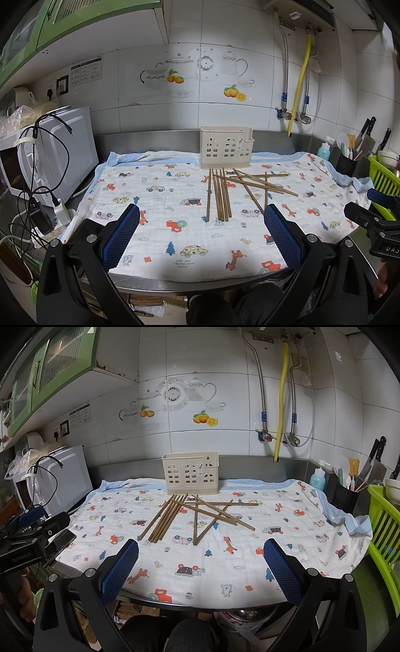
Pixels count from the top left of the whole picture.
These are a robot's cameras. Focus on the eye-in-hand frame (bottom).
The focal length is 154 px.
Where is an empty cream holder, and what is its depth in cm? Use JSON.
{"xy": [190, 473], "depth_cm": 52.2}
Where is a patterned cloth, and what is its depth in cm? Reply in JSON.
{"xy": [225, 567], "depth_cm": 28.6}
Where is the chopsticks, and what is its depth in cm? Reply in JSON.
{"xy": [196, 520], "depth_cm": 42.4}
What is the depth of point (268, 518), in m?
0.417
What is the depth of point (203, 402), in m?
0.528
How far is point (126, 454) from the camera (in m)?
0.644
